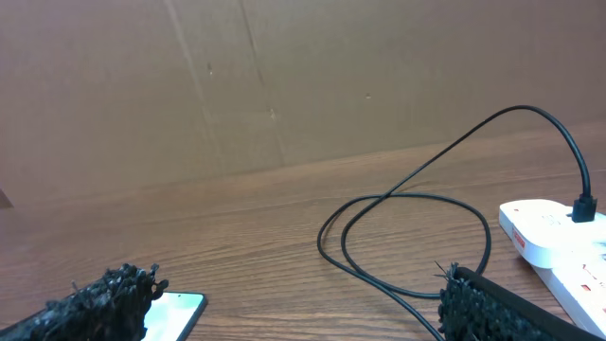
How far apart sideways are the gripper tips and the white adapter, and in what direction? (Unit: cm) No need to be exact. -> right 22 cm
how much further forward from the fingertips to the white adapter
(Unit: cm) No need to be exact. -> 13 cm
